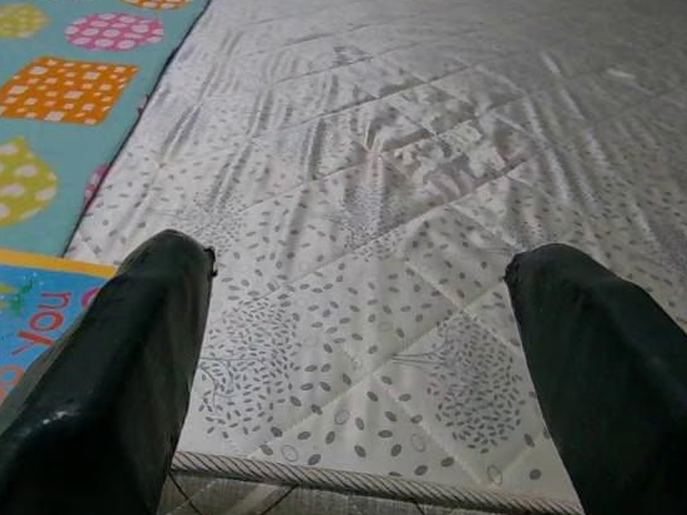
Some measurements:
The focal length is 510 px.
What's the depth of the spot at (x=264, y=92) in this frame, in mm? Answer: 613 mm
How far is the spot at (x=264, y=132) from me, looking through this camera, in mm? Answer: 551 mm
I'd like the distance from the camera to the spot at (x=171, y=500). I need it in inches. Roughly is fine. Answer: 12 in
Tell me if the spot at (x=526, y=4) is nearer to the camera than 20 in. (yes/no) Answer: no
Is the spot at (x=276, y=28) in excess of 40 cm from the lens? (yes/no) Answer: yes
